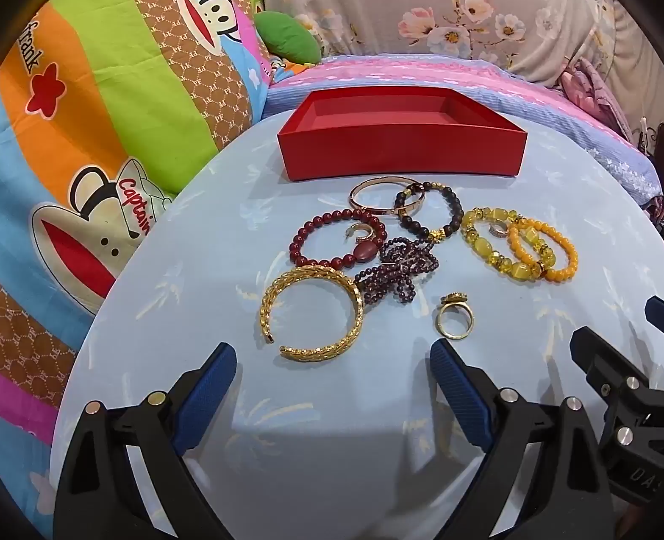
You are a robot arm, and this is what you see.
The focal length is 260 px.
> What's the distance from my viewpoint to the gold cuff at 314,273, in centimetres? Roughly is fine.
16 cm, roughly.
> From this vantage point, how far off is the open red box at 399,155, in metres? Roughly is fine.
About 0.21 m from the camera.
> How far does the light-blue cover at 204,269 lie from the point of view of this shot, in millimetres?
About 178 mm from the camera.
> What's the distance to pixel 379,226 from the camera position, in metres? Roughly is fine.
Depth: 0.18 m.
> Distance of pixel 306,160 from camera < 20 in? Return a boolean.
true
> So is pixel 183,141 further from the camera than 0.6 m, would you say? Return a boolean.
false
